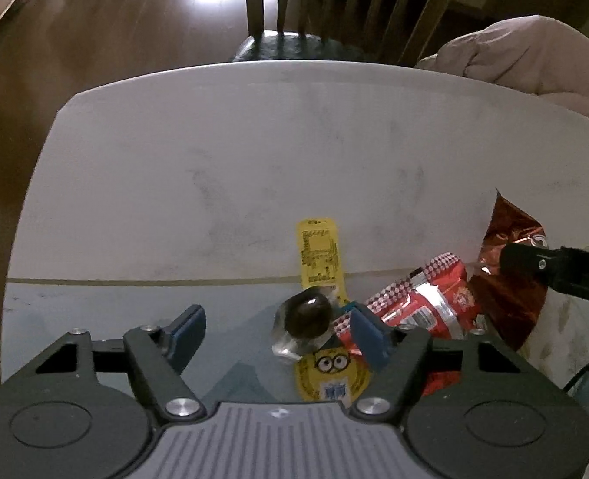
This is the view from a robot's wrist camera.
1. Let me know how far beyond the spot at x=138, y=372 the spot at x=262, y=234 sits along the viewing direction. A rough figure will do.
14 cm
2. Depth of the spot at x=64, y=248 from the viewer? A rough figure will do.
19 cm
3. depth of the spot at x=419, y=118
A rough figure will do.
25 cm
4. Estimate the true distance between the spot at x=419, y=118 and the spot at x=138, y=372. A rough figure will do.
27 cm
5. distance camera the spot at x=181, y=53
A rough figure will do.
116 cm
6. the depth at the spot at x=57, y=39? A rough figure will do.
117 cm
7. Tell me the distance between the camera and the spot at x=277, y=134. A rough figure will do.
23 cm
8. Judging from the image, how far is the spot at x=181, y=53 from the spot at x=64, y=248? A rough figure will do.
129 cm
